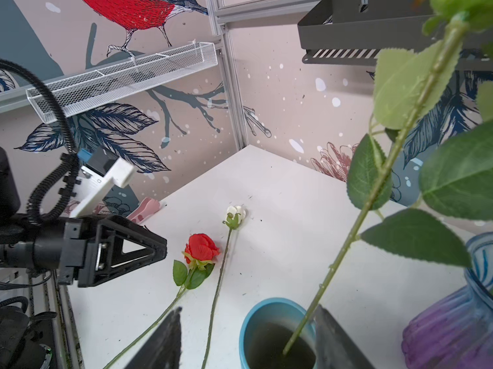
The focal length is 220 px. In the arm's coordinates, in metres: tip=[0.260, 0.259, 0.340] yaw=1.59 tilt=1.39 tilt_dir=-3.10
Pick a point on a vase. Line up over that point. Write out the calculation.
Vase: at (474, 344)
Where the gripper would land: below the image
Offset right in the image: about 0.208 m
Offset up in the image: about 0.044 m
Image right, in the arm's axes = (cos(yaw), sin(yaw)) = (cos(1.59), sin(1.59)) = (-0.019, 1.000)
Image up, in the arm's axes = (-sin(yaw), cos(yaw)) = (-1.000, -0.019)
Move = offset right * image right + offset up * image up = 0.208 * (-0.019, 1.000) + 0.044 * (-1.000, -0.019) = (-0.048, 0.207) m
Goal = tip + move = (0.260, 0.259) + (-0.048, 0.207) = (0.212, 0.466) m
Length of the move = sqrt((-0.048)^2 + 0.207^2) = 0.212 m
Already lined up (within 0.02 m)? 0.212 >= 0.02, so no
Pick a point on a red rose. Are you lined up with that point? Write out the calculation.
Red rose: at (202, 249)
Where the gripper would land: below the image
Offset right in the image: about -0.140 m
Offset up in the image: about 0.276 m
Image right, in the arm's axes = (cos(yaw), sin(yaw)) = (cos(1.59), sin(1.59)) = (-0.019, 1.000)
Image up, in the arm's axes = (-sin(yaw), cos(yaw)) = (-1.000, -0.019)
Move = offset right * image right + offset up * image up = -0.140 * (-0.019, 1.000) + 0.276 * (-1.000, -0.019) = (-0.273, -0.145) m
Goal = tip + move = (0.260, 0.259) + (-0.273, -0.145) = (-0.013, 0.114) m
Length of the move = sqrt((-0.273)^2 + (-0.145)^2) = 0.309 m
Lined up (within 0.02 m)? 0.309 >= 0.02, so no
